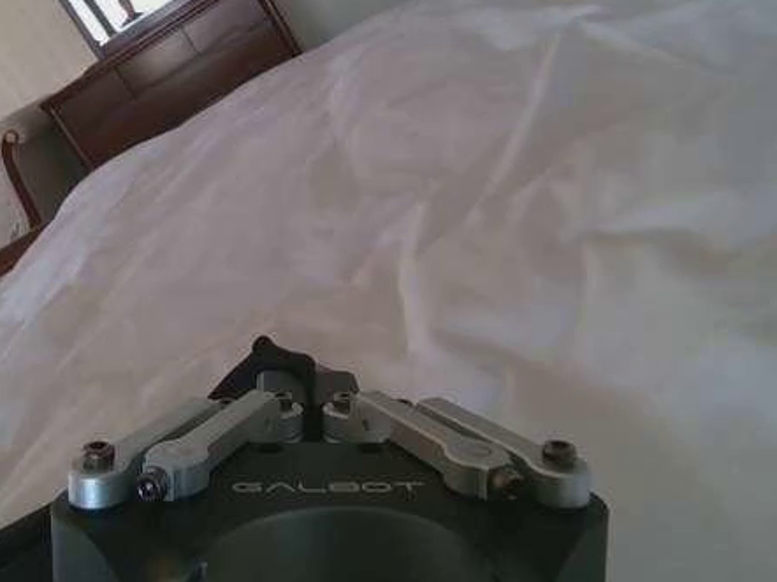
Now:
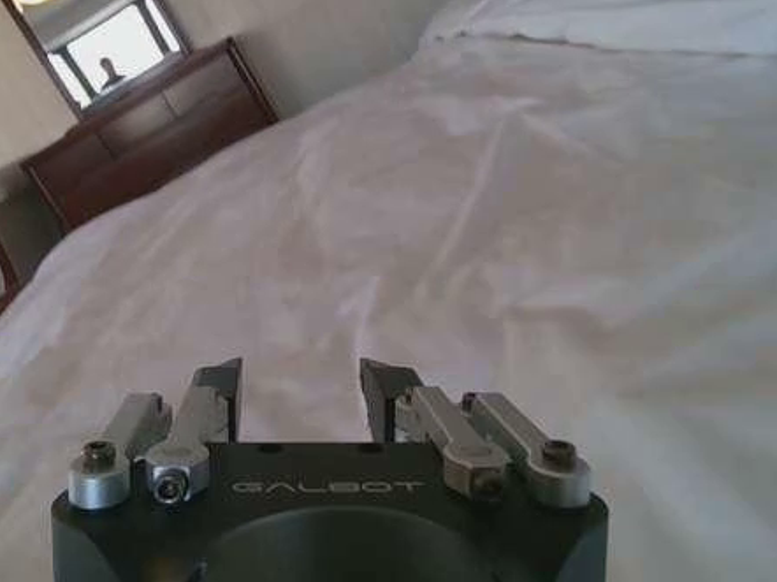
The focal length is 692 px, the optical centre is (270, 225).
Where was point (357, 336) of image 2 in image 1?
[402, 268]
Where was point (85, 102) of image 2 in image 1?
[104, 40]
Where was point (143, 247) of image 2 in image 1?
[165, 181]
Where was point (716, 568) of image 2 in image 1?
out of view
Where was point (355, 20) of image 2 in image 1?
out of view
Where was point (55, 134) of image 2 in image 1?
[74, 73]
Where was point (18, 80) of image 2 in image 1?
[35, 18]
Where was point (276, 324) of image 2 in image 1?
[309, 257]
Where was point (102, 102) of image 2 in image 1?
[121, 39]
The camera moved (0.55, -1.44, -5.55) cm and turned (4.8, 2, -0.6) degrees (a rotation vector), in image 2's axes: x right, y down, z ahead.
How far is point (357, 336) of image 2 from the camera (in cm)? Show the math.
Same point in image 1: (402, 268)
Lens distortion: small
Corrected for the turn = (402, 268) rotated by (-4.8, -2, 0.6) degrees = (377, 327)
Parallax in x = 377 - 357 = 20 px
Pixels from centre = 377 - 270 = 107 px
Depth = (focal length * move right - pixels from centre * move ahead) / parallax = (692 * 0.55 - 107 * (-5.55)) / 20 = (380.6 - (-593.85)) / 20 = 974.45 / 20 = 48.7 cm
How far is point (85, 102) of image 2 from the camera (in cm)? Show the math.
Same point in image 1: (104, 40)
Lens distortion: small
Corrected for the turn = (104, 40) rotated by (-4.8, -2, 0.6) degrees = (83, 98)
Parallax in y = 98 - 102 = -4 px, too small to triangulate
Depth by eye ≈ 357.5 cm
